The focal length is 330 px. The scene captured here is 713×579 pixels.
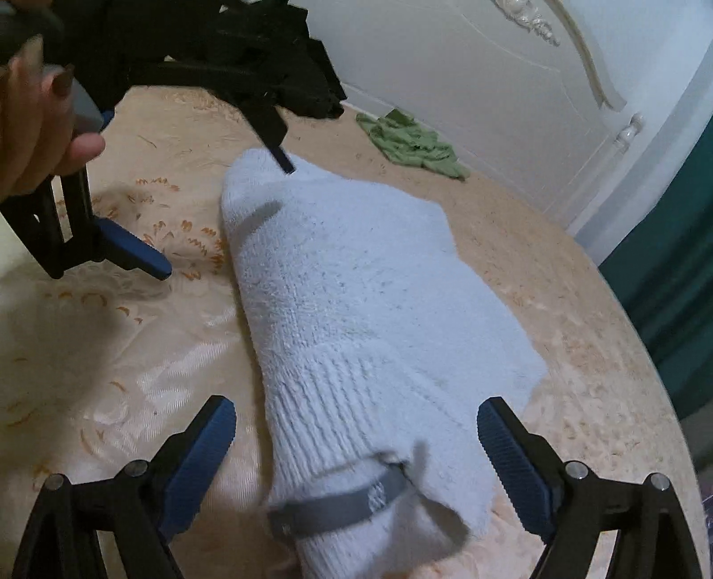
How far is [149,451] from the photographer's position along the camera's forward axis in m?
0.13

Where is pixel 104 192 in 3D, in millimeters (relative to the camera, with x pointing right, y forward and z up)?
(-225, 208, 101)

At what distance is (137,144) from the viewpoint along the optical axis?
0.886 feet

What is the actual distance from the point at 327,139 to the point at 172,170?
0.987ft

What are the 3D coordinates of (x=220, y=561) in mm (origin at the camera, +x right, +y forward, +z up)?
(-67, 112, -119)

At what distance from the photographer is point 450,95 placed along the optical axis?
0.72 metres

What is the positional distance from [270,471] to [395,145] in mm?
626

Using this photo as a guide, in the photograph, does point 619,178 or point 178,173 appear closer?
point 178,173

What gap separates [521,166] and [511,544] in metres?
0.95

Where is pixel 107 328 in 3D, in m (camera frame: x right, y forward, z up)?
(-0.153, 0.155, -0.011)

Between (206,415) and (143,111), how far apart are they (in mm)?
462

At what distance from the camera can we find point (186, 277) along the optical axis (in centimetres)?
20.7

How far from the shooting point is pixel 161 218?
228mm

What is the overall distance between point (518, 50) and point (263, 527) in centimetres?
102.4

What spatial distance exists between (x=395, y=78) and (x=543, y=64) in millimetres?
416

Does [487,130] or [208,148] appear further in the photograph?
[487,130]

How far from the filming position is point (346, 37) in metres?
0.62

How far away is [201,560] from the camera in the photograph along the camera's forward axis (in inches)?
4.21

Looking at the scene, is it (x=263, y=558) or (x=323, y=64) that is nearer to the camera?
(x=263, y=558)

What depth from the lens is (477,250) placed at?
47.3 centimetres

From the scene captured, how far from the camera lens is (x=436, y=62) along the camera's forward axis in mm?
658

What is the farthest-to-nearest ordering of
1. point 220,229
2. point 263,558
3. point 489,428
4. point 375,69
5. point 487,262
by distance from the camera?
point 375,69, point 487,262, point 220,229, point 263,558, point 489,428

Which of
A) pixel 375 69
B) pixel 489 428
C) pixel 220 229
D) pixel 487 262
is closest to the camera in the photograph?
pixel 489 428
